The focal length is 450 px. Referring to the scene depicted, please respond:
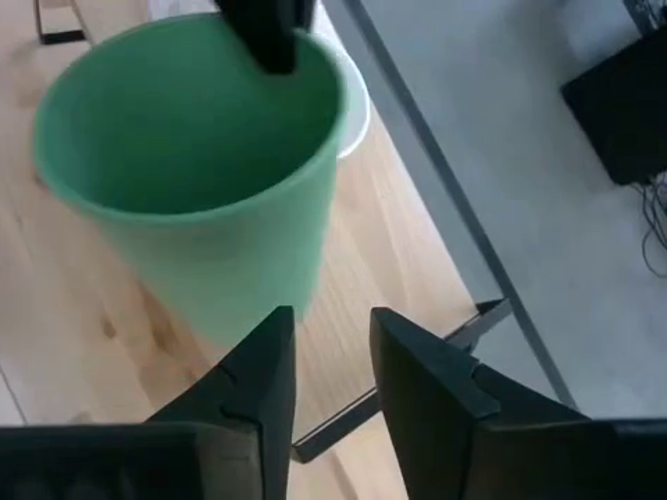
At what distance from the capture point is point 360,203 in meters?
0.357

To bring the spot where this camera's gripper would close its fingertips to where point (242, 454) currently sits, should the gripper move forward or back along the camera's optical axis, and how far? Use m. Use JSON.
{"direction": "back", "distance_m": 0.069}

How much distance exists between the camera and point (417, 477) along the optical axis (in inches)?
3.20

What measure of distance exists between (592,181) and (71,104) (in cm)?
261.7

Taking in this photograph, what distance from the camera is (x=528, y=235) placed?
201.3 cm

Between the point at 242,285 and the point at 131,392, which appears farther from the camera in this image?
the point at 131,392

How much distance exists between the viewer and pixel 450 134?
1.916m

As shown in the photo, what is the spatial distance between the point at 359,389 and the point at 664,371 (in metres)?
2.517

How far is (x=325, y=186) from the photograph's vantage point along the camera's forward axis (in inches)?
4.84

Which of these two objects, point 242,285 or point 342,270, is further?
point 342,270

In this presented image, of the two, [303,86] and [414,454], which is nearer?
[414,454]

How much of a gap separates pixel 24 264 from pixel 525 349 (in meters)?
1.834

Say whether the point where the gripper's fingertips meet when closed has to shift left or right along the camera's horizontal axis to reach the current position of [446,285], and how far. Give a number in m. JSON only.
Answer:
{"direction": "right", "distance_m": 0.089}

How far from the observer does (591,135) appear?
7.782 ft

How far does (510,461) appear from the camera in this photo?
0.181 feet

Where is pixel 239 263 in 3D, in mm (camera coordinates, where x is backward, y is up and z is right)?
(-122, -4, -26)

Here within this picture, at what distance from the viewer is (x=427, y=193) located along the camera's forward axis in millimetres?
1766

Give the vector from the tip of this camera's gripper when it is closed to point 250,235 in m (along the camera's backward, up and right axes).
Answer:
(-0.002, 0.022, -0.023)

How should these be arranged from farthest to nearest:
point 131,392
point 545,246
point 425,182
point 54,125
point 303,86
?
point 545,246 > point 425,182 > point 131,392 > point 303,86 > point 54,125

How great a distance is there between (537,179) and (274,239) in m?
2.240

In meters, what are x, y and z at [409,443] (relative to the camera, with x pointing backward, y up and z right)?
(-0.085, -0.036, 0.014)

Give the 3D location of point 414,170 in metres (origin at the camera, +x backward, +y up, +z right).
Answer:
(-1.765, 0.307, 0.308)

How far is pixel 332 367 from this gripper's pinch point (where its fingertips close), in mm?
210

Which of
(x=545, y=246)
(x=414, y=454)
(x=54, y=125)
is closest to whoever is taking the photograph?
(x=414, y=454)

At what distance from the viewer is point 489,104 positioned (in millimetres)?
2087

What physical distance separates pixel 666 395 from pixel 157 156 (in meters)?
2.691

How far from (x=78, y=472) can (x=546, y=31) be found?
9.447ft
